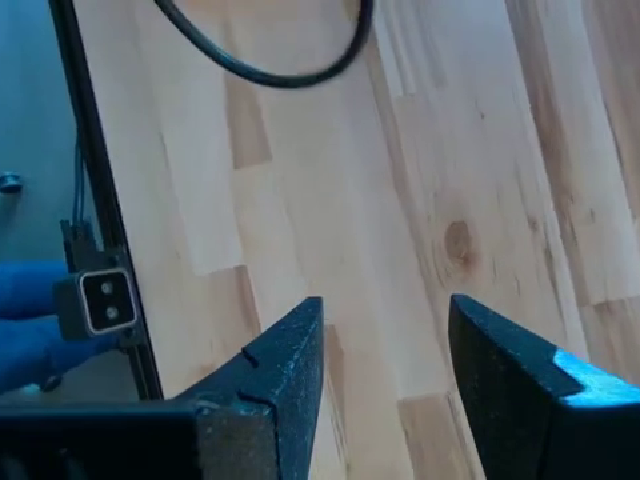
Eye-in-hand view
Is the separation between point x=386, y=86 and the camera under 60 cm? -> Yes
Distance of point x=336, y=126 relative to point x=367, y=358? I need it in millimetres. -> It comes to 168 mm.
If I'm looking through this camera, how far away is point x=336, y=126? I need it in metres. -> 0.309 m, roughly.
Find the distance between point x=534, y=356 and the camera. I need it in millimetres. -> It's roughly 71 mm from the lens.
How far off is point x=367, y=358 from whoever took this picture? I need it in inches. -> Point x=367, y=358 sits about 12.2 in away.
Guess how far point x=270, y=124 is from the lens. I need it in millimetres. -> Close to 322 mm.
